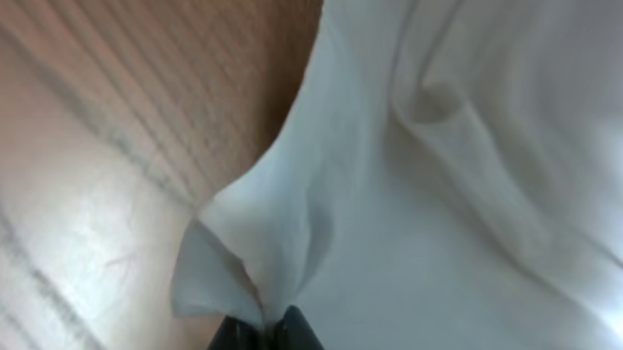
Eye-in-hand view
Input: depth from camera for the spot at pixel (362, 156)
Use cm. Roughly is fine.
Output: 17 cm
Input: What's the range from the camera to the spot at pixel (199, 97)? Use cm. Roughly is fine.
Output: 16 cm
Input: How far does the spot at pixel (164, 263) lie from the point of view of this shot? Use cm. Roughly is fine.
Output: 16 cm
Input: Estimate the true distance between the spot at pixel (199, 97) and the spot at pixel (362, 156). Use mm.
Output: 63 mm
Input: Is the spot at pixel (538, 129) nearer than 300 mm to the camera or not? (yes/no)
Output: yes
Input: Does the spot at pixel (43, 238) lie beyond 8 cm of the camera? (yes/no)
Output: yes
